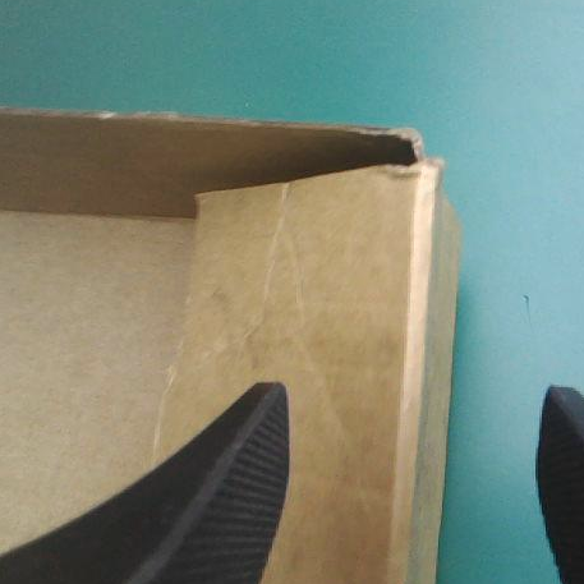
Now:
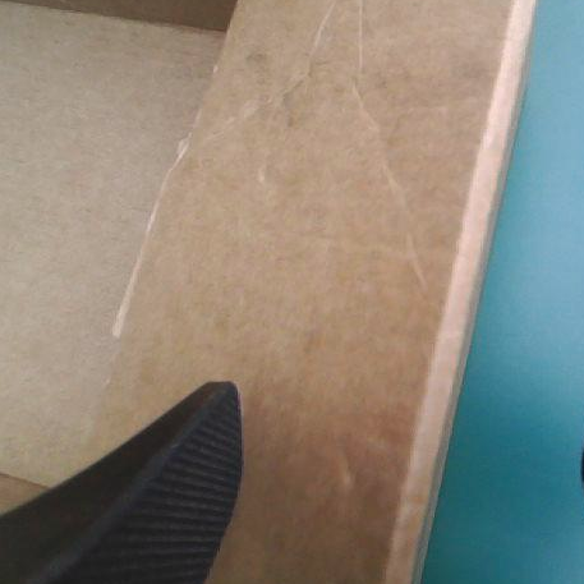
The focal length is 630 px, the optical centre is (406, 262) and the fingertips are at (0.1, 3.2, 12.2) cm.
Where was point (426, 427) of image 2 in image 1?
[401, 489]
